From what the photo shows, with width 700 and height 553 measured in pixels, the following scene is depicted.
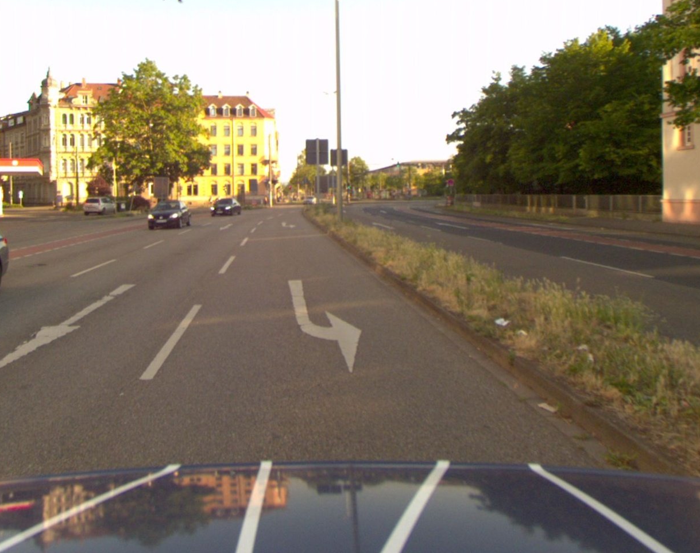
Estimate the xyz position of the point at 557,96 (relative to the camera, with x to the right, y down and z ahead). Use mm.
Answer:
(11986, -10866, 32204)

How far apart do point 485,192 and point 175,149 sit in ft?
113

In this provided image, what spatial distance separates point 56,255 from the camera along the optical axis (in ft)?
48.2

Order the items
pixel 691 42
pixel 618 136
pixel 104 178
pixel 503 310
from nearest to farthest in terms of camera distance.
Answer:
1. pixel 503 310
2. pixel 691 42
3. pixel 618 136
4. pixel 104 178

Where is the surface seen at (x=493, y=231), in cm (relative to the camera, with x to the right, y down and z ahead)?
(564, -198, 2274)

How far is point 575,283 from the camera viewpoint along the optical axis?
10.1 meters

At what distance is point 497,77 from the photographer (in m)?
47.4

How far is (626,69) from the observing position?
3105cm

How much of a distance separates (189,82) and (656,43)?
1793 inches

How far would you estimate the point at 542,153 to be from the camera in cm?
3344

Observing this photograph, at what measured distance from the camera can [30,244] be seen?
18.8 meters

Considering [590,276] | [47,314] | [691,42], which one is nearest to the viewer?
[47,314]

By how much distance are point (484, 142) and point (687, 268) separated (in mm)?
31592

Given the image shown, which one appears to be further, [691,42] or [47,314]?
[691,42]

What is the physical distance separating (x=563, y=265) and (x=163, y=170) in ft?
163

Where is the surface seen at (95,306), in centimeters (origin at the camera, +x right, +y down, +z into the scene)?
(-401, 48, 777)

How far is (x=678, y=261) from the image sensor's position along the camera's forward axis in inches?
529

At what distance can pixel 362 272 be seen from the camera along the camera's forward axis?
11.2 metres

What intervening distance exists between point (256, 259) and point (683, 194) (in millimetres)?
20001

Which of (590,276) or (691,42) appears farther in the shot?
(691,42)

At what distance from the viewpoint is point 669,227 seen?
2349cm

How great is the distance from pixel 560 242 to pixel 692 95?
7.31 meters

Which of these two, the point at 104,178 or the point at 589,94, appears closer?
the point at 589,94
